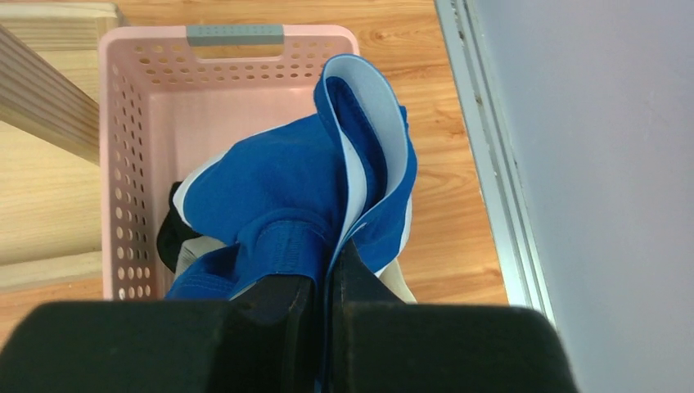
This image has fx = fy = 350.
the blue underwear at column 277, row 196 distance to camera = 136 millimetres
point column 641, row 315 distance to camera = 341 millimetres
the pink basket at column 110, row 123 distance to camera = 264 millimetres
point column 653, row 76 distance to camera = 303 millimetres
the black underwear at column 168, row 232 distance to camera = 281 millimetres
